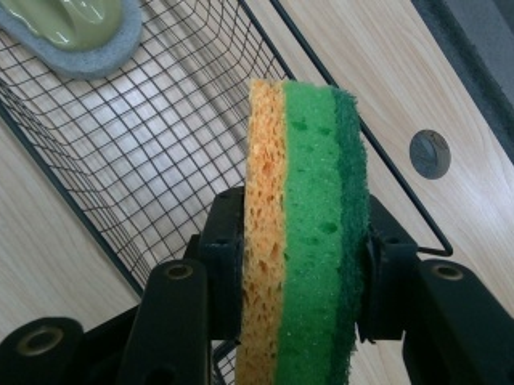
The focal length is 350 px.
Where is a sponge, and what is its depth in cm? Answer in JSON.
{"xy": [307, 186], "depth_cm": 7.9}
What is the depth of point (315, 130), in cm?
8.3
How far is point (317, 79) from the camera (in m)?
0.31
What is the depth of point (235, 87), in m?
0.28
